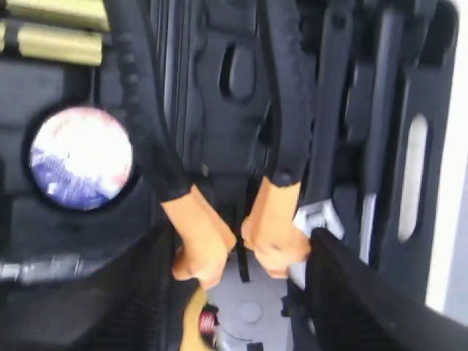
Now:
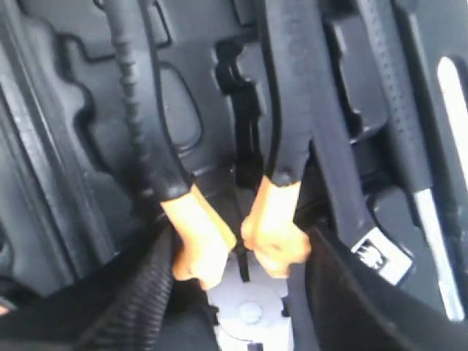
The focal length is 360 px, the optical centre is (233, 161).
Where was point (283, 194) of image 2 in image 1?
moved
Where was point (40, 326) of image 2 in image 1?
on the gripper
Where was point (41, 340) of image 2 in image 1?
on the gripper
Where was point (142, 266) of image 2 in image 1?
on the gripper
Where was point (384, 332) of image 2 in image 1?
on the gripper
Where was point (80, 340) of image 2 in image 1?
on the gripper
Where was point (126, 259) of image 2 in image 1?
on the gripper
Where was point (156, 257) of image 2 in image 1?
on the gripper
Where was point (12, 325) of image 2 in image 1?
on the gripper
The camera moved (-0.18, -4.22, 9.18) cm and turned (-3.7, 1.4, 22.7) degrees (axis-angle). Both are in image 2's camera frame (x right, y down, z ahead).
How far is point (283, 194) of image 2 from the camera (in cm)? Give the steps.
Match in image 1: it moved, so can't triangulate
Estimated depth: about 10.8 cm
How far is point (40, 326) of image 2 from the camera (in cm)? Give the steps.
Match in image 1: it moves with the camera, so can't triangulate
Estimated depth: about 5.6 cm
